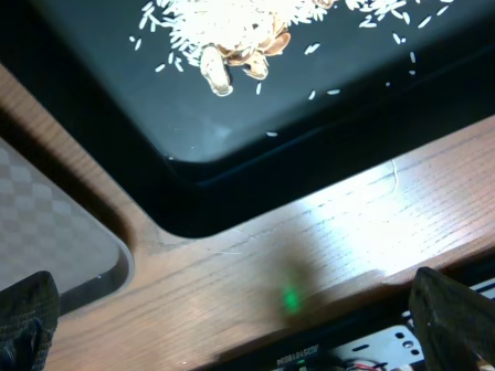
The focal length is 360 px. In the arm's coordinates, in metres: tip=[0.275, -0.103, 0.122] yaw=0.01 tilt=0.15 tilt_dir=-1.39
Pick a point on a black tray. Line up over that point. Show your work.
Black tray: at (54, 21)
Where the gripper would land: (221, 106)
Offset right in the picture ~ -0.084 m
Offset up in the picture ~ 0.047 m
Picture right, in the arm's axes = (cos(yaw), sin(yaw)) = (cos(0.01), sin(0.01)) = (1.000, 0.010)
Picture up, in the arm's axes = (-sin(yaw), cos(yaw)) = (-0.010, 1.000)
Move = offset right * picture right + offset up * picture up = -0.084 * (1.000, 0.010) + 0.047 * (-0.010, 1.000) = (-0.084, 0.046) m
New position = tip + move = (0.275, -0.103) + (-0.084, 0.046) = (0.191, -0.057) m
Distance to move = sqrt((-0.084)**2 + 0.046**2) = 0.096 m
Lined up to begin with (within 0.02 m)? 0.096 >= 0.02, so no
